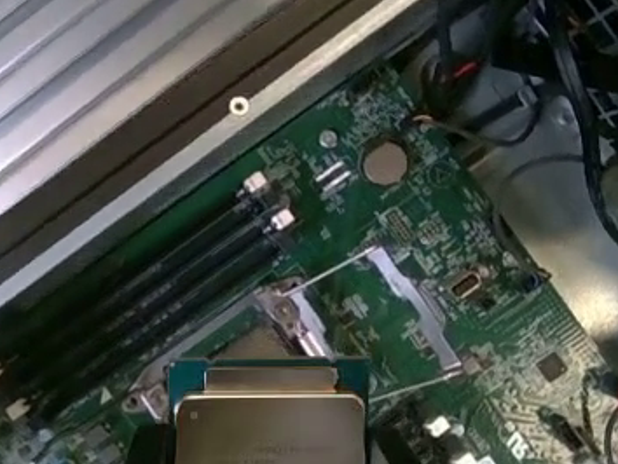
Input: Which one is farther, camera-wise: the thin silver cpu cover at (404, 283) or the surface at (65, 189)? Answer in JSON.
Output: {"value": "thin silver cpu cover at (404, 283)"}
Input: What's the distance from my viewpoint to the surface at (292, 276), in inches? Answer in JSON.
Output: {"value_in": 12.6}
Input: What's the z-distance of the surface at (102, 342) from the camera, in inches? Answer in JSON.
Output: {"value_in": 12.2}
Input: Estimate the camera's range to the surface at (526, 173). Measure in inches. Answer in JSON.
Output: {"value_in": 13.7}
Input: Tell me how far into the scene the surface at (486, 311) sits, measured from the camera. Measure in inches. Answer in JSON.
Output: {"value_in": 12.9}
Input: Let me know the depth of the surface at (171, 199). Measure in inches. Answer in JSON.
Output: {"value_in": 12.2}
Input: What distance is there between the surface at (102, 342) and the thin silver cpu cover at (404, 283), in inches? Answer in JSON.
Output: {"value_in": 5.6}
